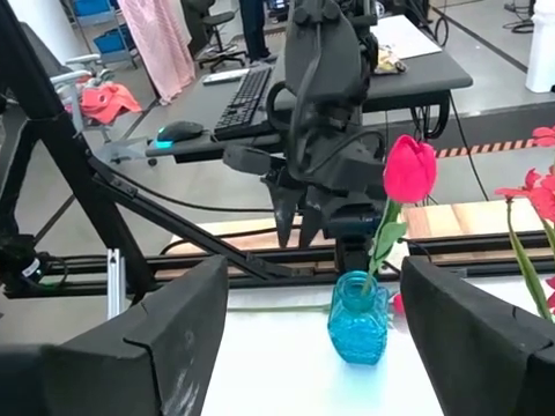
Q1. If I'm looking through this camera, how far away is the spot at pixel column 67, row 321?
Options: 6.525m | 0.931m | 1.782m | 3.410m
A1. 1.782m

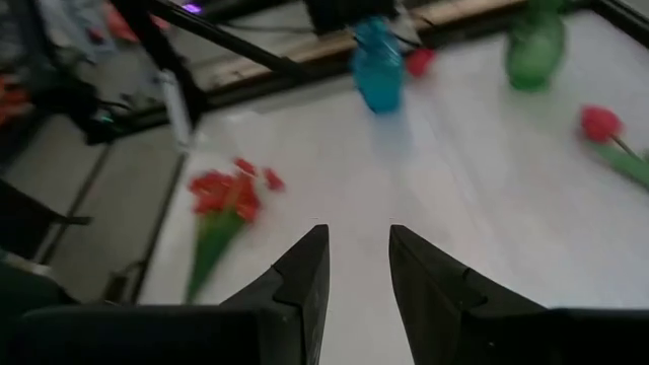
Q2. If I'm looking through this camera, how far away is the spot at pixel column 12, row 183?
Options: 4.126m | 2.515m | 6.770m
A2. 2.515m

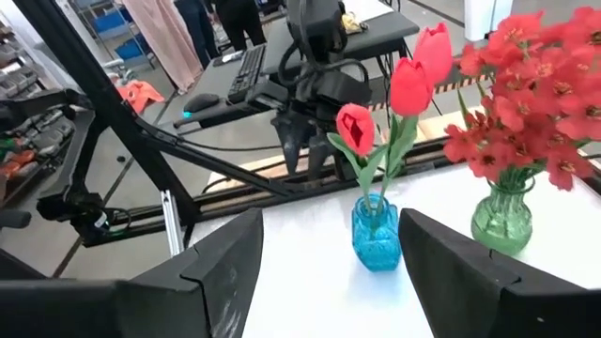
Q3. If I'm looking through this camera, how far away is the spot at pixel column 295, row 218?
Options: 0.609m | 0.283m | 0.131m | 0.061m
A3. 0.609m

